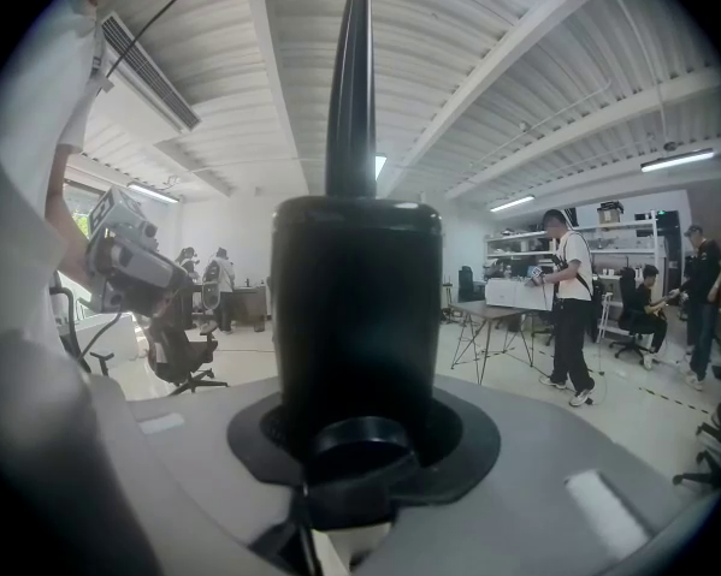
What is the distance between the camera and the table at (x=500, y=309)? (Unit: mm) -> 1452
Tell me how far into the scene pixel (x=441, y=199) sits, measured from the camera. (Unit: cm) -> 369.5
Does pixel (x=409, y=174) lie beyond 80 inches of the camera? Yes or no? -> yes
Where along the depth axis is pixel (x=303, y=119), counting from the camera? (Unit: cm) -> 158.0
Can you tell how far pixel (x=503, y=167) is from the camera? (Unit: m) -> 2.050
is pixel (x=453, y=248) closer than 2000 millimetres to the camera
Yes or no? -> no
